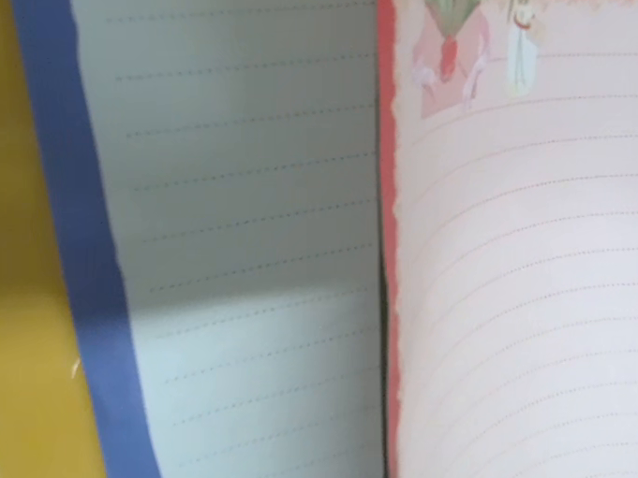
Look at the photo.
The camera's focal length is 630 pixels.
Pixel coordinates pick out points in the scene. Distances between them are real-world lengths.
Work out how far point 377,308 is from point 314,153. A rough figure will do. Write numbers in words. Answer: Thirty-five millimetres.
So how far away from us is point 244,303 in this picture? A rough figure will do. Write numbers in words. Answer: One hundred twenty-eight millimetres.
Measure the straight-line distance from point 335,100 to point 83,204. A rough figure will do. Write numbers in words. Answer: Forty-eight millimetres.
